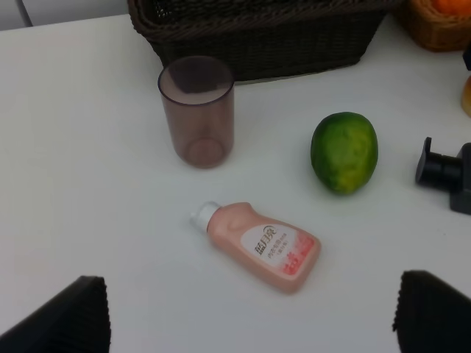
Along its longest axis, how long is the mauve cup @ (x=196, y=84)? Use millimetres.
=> Along its longest axis, the mauve cup @ (x=196, y=84) measures 109 mm.
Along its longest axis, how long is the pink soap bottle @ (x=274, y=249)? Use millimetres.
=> Along its longest axis, the pink soap bottle @ (x=274, y=249) measures 112 mm.
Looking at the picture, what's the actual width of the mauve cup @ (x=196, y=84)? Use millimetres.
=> To fit around the mauve cup @ (x=196, y=84), the fingers should spread 63 mm.
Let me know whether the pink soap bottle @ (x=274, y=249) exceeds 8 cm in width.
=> no
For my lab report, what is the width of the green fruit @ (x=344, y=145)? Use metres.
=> The green fruit @ (x=344, y=145) measures 0.062 m across.
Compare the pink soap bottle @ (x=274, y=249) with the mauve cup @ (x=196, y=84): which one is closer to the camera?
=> In this photo, of the pink soap bottle @ (x=274, y=249) and the mauve cup @ (x=196, y=84), the one closer to the camera is the pink soap bottle.
